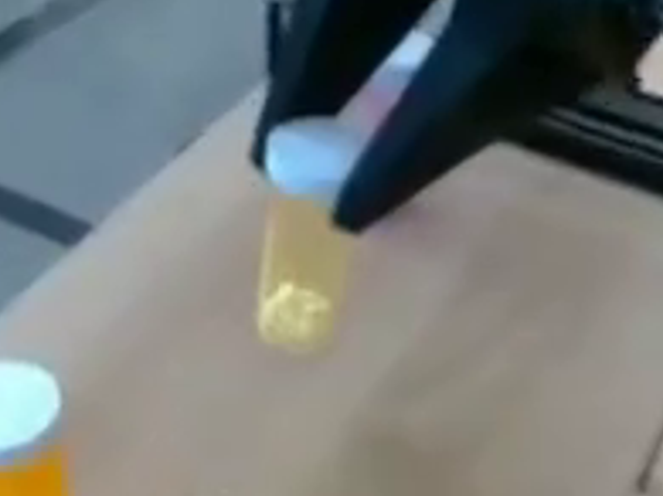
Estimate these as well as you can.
the point at (147, 446) to the point at (226, 45) dist (mm): 2208
the point at (481, 212) z-depth (mm): 400
nearer of the point at (450, 321) and the point at (178, 130): point at (450, 321)
the point at (212, 222) compared to the point at (226, 45), nearer: point at (212, 222)
depth of the point at (147, 446) (mm): 310
the point at (498, 490) depth (from camera) (mm): 304
